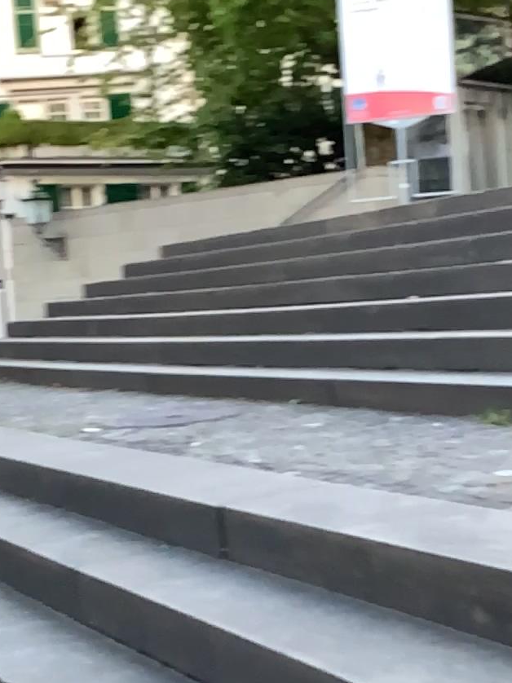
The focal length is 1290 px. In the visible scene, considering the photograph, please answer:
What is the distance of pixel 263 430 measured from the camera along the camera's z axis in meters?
4.69

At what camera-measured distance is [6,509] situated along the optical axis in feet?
14.7

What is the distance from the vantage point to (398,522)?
9.33ft

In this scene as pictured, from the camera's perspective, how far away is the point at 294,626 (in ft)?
8.83

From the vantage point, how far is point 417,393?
4.95 metres

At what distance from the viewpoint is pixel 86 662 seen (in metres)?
3.05

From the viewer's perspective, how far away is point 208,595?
3064 mm
